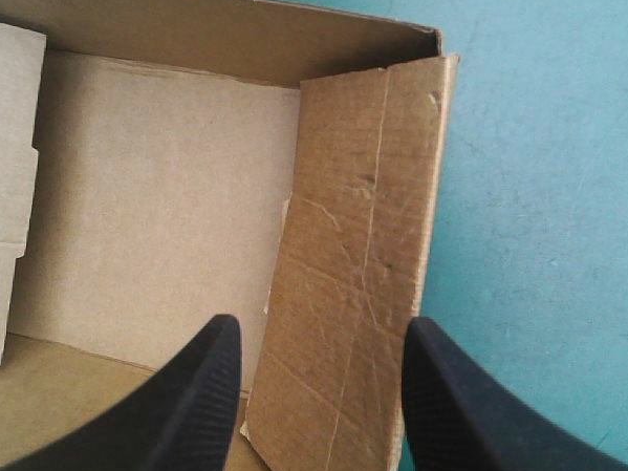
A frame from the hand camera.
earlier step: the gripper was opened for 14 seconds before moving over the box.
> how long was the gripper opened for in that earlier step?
14 seconds
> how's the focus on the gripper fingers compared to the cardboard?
fingers are blurrier, cardboard is fairly sharp
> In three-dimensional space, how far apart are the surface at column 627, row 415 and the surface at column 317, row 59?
23.1 cm
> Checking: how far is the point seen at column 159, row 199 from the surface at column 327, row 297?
13.9 cm
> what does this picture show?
it's a view down into an open, empty-looking cardboard box on a blue-green surface, with two dark gripper fingers at the bottom of the frame.
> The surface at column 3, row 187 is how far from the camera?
26.6 cm
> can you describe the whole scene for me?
an open brown cardboard box takes up the left and middle of the view, and nothing is visible inside it. a blue-green surface fills the right side. two black gripper fingers poke in from the bottom edge.
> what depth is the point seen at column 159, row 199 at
30.1 cm
